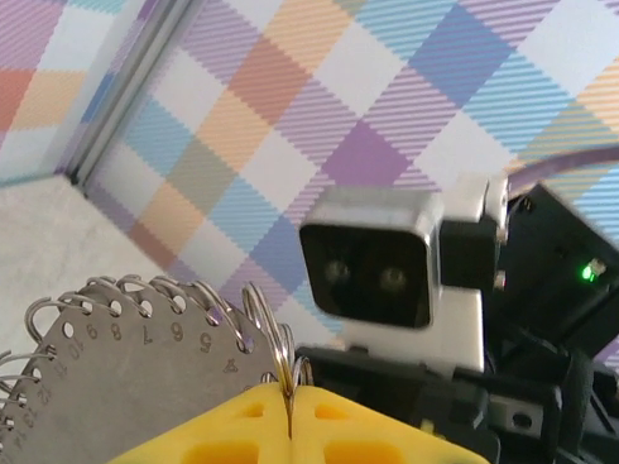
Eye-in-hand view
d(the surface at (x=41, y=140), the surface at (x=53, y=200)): 83 millimetres
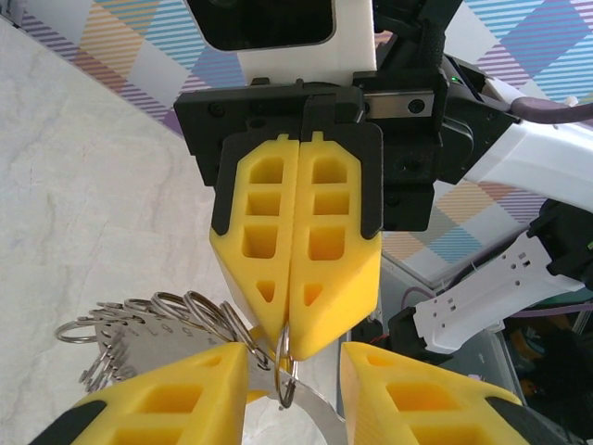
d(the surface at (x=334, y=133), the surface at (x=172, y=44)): 596 millimetres
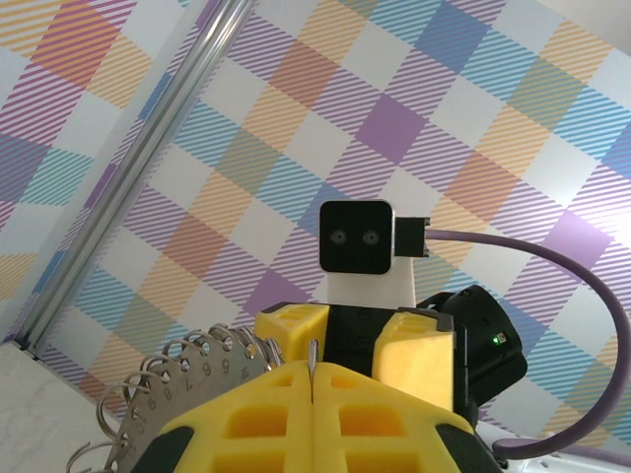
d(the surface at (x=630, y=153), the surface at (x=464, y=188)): 261 millimetres
